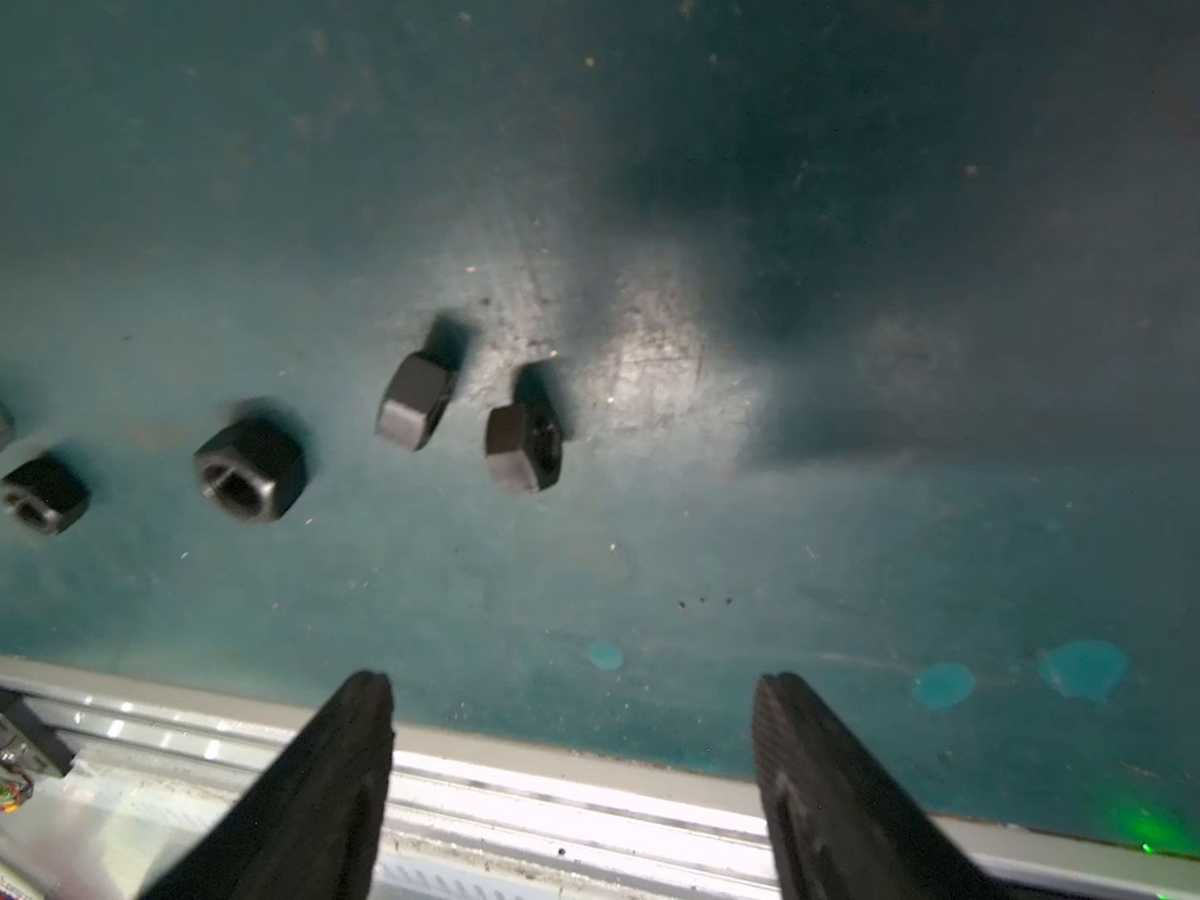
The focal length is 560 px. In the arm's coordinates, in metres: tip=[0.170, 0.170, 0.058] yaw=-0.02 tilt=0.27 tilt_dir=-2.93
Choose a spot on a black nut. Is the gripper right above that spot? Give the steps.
Black nut: pixel (247, 461)
Where the gripper would land: (612, 517)
Error right in the picture ≈ -0.091 m
Error up in the picture ≈ 0.007 m
Picture right, in the arm's axes = (cos(yaw), sin(yaw)) = (cos(-0.02), sin(-0.02)) = (1.000, -0.020)
Picture up, in the arm's axes = (-sin(yaw), cos(yaw)) = (0.020, 1.000)
Move = error right * picture right + error up * picture up = -0.091 * (1.000, -0.020) + 0.007 * (0.020, 1.000) = (-0.091, 0.009) m
New position = tip + move = (0.170, 0.170) + (-0.091, 0.009) = (0.079, 0.179) m
Length of the move = sqrt((-0.091)^2 + 0.009^2) = 0.091 m
Lined up (within 0.02 m)? 0.091 >= 0.02, so no
